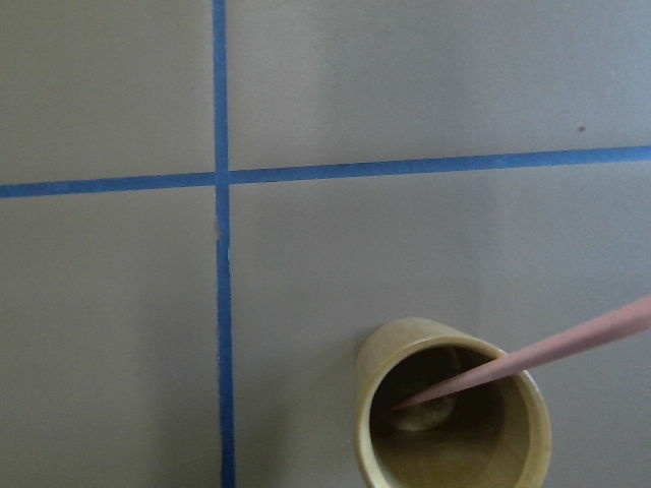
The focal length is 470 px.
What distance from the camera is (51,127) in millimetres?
354

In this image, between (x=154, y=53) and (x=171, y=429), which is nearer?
(x=171, y=429)

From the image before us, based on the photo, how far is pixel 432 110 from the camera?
1.126 ft

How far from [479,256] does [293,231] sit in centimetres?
13.4

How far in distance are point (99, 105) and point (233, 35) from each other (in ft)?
0.375

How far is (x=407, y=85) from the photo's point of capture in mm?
346

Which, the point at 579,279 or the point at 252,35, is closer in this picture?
the point at 579,279

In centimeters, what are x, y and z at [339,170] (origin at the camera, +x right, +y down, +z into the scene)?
(0.9, -5.3, 34.3)

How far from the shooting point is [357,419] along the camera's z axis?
0.207m

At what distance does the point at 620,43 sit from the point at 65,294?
0.445 metres

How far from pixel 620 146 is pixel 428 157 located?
137 millimetres

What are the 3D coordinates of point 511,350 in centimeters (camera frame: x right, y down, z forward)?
(12.8, 7.5, 32.7)

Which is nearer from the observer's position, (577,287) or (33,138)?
(577,287)

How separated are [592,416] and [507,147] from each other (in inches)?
7.70

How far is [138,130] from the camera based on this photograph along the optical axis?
351mm

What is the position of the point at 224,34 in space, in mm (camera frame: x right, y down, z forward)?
(-77, -157, 355)

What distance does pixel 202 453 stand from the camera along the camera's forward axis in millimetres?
331

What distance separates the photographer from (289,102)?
0.348 metres

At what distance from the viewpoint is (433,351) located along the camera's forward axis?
0.325 m

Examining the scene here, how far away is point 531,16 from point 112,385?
40.7 cm

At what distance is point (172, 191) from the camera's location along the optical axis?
347mm
